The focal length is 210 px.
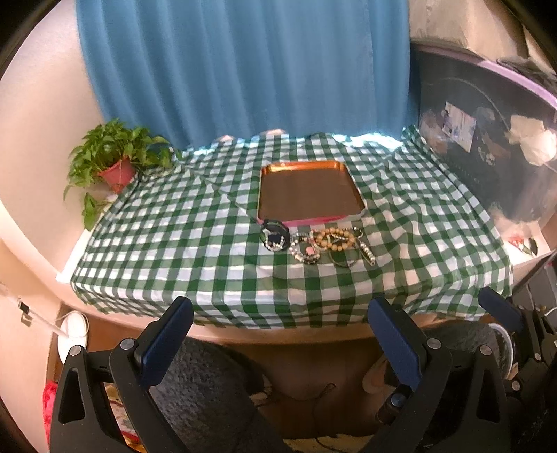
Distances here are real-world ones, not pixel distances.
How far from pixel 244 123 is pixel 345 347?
960 millimetres

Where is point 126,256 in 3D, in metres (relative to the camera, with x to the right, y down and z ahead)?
(-0.409, 0.055, 0.469)

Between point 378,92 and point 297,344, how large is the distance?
101.3 centimetres

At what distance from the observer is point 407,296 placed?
1.198ft

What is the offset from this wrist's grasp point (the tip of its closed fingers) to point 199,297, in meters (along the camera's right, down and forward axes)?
(-0.154, 0.085, 0.253)

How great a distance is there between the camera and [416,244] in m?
0.414

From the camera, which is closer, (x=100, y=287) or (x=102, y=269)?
(x=100, y=287)

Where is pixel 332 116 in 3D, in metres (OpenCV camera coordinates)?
(0.197, -0.436, 0.681)

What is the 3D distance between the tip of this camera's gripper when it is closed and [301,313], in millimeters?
302

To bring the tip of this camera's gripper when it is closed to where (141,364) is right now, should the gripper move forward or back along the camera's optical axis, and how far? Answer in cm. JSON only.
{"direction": "back", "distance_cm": 7.2}

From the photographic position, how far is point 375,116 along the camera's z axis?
65.5 cm

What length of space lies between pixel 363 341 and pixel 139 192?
1051 millimetres

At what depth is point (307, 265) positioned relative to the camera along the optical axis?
0.412m

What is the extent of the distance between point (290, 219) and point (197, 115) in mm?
572

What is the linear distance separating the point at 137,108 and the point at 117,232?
0.513 metres

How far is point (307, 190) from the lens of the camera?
0.568 meters

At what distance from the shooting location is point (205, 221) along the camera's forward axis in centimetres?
52.2

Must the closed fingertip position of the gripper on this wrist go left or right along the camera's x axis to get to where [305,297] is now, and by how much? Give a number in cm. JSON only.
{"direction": "right", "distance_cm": 4.8}

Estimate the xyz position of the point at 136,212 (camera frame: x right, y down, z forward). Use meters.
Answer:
(-0.469, -0.078, 0.588)

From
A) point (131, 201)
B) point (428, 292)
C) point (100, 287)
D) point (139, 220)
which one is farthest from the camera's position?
point (131, 201)

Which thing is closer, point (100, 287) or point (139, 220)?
point (100, 287)

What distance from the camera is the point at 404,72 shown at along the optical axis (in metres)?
0.481

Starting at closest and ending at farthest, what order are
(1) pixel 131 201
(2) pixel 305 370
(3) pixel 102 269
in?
(3) pixel 102 269
(1) pixel 131 201
(2) pixel 305 370

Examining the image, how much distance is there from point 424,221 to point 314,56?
61.0cm

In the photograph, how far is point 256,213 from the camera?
0.520m

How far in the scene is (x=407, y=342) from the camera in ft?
0.224
